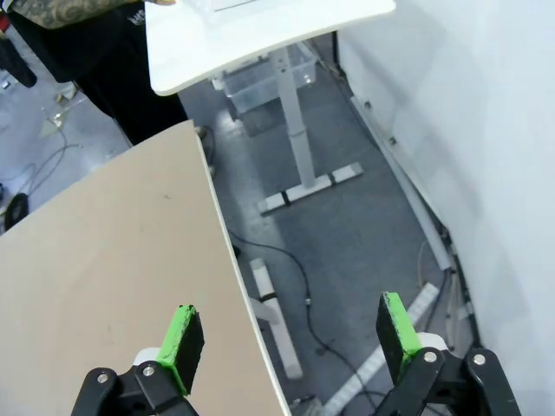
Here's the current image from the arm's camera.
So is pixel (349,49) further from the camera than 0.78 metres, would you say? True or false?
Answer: True
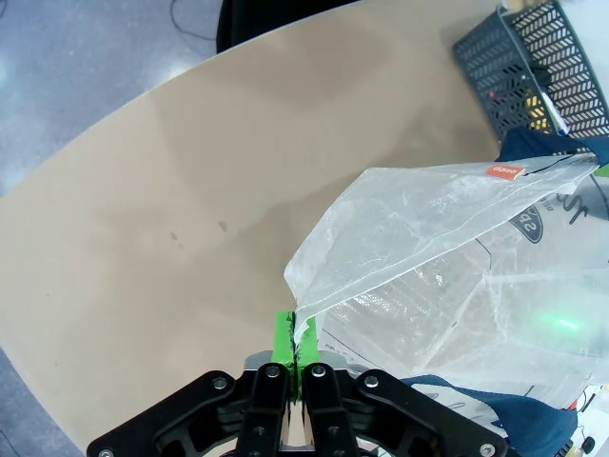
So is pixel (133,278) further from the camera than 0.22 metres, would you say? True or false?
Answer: True
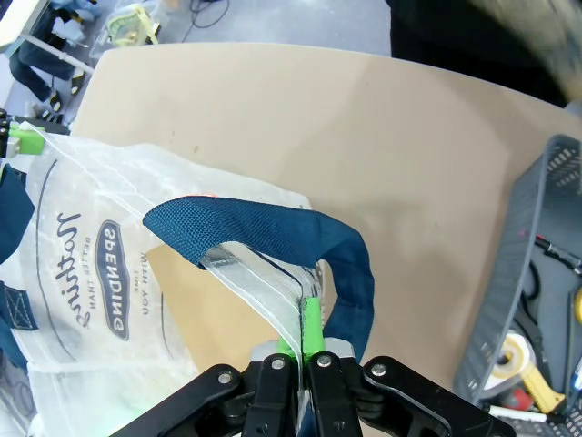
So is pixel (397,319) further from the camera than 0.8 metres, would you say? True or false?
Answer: False
